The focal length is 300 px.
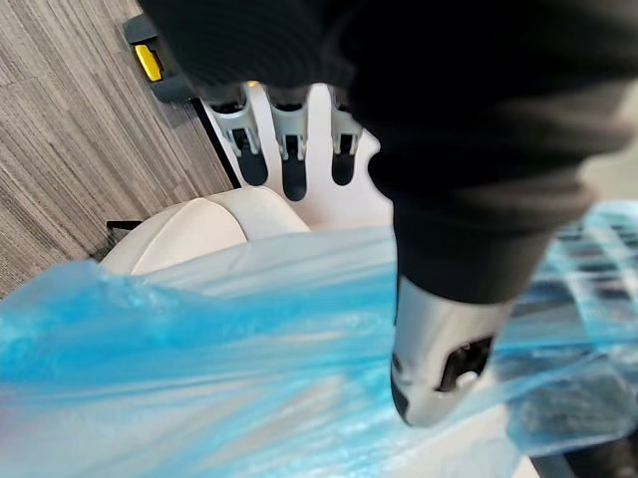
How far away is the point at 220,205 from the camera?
2.826ft

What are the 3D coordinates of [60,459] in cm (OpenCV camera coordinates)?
(-13.1, 10.4, 14.5)

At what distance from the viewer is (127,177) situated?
3.443 feet

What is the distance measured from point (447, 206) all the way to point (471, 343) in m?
0.031

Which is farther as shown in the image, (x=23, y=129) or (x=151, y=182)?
(x=151, y=182)

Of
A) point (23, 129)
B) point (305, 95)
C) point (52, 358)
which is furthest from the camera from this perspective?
point (23, 129)

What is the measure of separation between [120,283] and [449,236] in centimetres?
21.5

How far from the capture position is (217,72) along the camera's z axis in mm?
71

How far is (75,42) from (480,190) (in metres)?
1.341

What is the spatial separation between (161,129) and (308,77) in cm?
148.1

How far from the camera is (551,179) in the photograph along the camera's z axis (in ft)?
0.156

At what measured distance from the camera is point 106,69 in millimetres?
1034

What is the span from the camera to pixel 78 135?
0.888 m

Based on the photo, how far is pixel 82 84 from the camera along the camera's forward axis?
3.050 feet

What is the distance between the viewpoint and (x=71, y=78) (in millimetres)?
894

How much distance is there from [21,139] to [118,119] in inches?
14.63

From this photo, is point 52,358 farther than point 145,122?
No

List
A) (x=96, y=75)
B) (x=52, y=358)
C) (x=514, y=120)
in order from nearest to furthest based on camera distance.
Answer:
1. (x=514, y=120)
2. (x=52, y=358)
3. (x=96, y=75)

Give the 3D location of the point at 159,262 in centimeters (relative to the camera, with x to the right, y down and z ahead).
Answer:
(-33.9, 2.9, 61.0)

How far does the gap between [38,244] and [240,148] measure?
2.857 feet

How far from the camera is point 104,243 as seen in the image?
2.989 feet

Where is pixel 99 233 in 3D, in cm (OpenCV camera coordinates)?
(-67.9, -4.3, 90.2)

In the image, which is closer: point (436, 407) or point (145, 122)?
point (436, 407)
